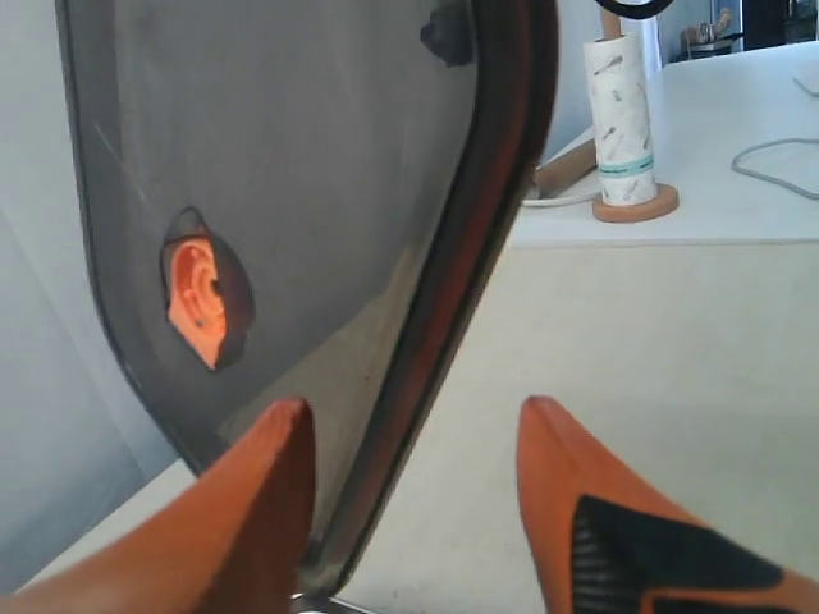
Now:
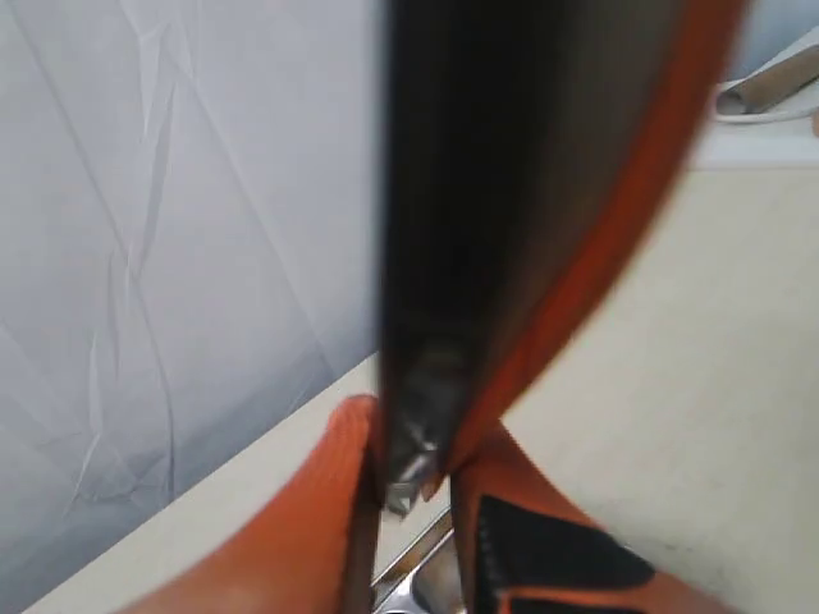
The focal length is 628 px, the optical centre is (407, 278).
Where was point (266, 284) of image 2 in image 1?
[61, 383]
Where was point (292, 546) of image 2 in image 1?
on the gripper
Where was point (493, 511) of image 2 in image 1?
on the gripper
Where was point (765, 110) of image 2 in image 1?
[557, 195]
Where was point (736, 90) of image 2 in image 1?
[534, 177]
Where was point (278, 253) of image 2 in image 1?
[75, 348]
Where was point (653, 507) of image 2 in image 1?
[462, 585]
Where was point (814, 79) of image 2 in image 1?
[594, 168]
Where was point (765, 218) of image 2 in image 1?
[558, 291]
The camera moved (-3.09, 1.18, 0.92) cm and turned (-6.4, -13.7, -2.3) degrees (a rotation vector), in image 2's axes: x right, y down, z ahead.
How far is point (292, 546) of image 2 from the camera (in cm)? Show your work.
In image 1: it moves with the camera, so can't triangulate
Depth: about 7.0 cm
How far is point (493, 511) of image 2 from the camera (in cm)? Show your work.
In image 1: it moves with the camera, so can't triangulate
Depth: about 7.8 cm
